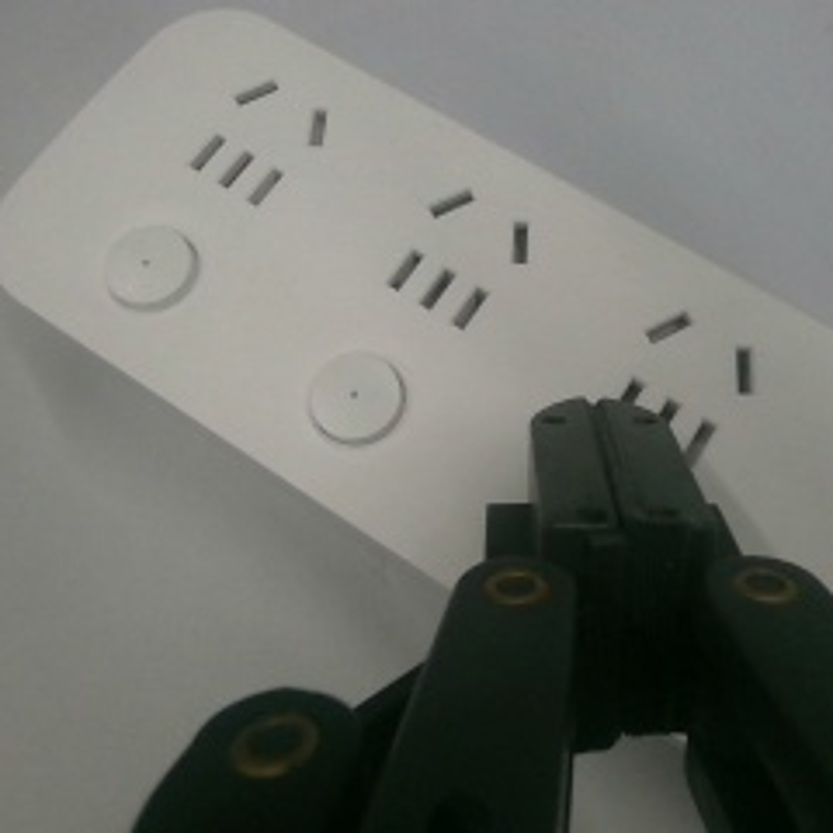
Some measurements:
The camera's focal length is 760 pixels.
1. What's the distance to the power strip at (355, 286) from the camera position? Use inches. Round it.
5
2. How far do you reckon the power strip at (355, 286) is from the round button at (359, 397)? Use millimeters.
20
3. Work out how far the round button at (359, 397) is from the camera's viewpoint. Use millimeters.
117
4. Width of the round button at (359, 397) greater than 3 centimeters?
No.
